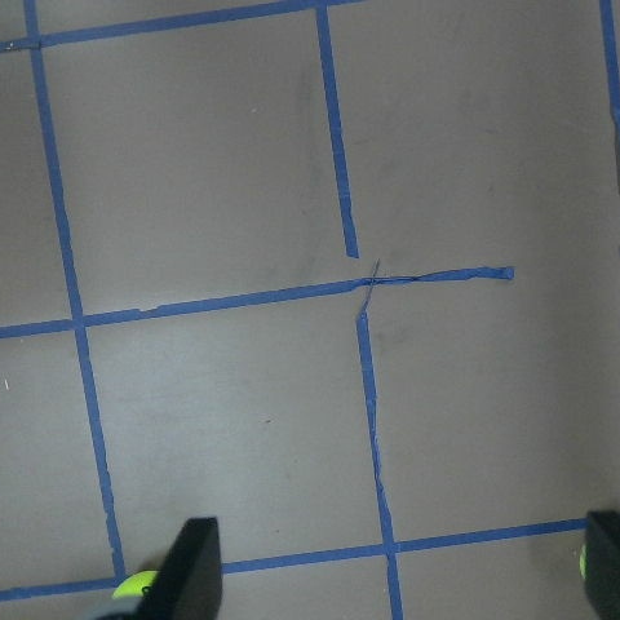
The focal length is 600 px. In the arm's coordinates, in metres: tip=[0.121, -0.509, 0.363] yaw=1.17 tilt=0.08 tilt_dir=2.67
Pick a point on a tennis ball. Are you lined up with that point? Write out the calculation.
Tennis ball: pixel (132, 588)
Going straight down, the gripper lands at: (369, 368)
Offset right in the image ≈ -0.203 m
Offset up in the image ≈ -0.177 m
Image right, in the arm's axes = (cos(yaw), sin(yaw)) = (cos(1.17), sin(1.17)) = (0.390, 0.921)
Image up, in the arm's axes = (-sin(yaw), cos(yaw)) = (-0.921, 0.390)
Move = offset right · image right + offset up · image up = -0.203 · (0.390, 0.921) + (-0.177) · (-0.921, 0.390) = (0.084, -0.256) m
Target = tip + move = (0.121, -0.509) + (0.084, -0.256) = (0.205, -0.765) m
Distance to move = √(0.084² + (-0.256)²) = 0.269 m
Lined up (within 0.02 m)? 0.269 ≥ 0.02, so no
